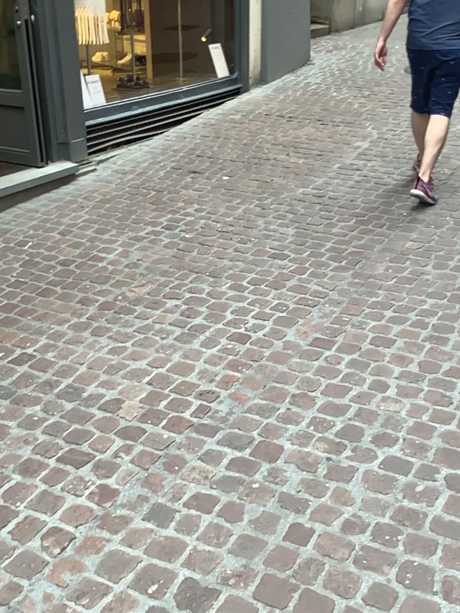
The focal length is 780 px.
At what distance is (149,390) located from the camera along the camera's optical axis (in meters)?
2.93

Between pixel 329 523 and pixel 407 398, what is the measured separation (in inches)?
28.6

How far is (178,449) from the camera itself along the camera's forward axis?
2.60 metres

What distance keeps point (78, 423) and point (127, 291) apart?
1.07 metres

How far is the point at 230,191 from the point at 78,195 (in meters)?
0.96

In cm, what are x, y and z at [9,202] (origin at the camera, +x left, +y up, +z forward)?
(137, 64, 489)

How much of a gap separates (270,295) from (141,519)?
1.56 m

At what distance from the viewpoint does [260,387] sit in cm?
292

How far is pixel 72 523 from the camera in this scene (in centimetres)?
229

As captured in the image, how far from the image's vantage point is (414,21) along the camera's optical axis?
448 centimetres

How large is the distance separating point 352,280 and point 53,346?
4.71ft

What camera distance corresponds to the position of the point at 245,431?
105 inches

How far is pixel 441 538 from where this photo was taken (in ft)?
7.08

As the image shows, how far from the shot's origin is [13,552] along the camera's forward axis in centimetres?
218

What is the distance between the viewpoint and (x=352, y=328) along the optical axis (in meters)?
3.30

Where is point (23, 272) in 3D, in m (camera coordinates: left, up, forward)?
(1.03, 0.17, 3.94)

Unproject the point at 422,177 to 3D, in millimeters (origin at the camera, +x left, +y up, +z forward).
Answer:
(-1150, 773, 4723)
